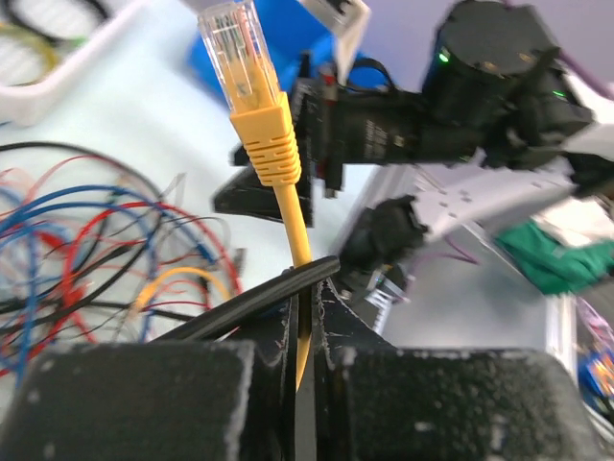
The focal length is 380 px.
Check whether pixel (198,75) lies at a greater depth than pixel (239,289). yes
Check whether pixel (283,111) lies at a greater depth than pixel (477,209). no
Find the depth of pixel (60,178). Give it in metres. Roughly 0.457 m from the viewpoint.
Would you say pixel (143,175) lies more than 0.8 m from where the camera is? no
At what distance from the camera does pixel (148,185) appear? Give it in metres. It's roughly 0.506 m from the lens.
